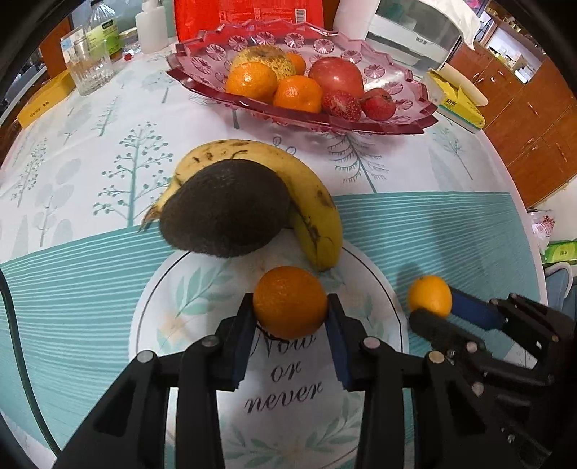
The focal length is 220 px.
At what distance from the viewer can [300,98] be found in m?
0.15

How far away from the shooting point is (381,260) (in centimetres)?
16.4

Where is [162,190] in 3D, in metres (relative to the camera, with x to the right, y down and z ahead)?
(-0.101, -0.044, 0.155)

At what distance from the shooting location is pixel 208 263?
0.14 meters

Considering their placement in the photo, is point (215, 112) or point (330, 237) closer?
point (330, 237)

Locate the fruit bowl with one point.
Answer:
(403, 120)

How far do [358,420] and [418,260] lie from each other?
0.14 m

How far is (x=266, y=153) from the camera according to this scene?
143 mm

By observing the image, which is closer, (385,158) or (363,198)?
(363,198)

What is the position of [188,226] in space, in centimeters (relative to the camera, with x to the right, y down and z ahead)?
(-5.2, -1.0, 10.9)

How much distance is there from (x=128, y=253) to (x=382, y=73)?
343mm

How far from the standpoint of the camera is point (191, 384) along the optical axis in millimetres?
55

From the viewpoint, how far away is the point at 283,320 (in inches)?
4.01

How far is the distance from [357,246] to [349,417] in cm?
13.2

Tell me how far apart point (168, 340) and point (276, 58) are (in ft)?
0.80

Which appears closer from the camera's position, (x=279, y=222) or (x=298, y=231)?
(x=279, y=222)

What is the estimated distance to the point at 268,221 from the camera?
0.387ft

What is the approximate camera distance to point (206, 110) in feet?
0.63
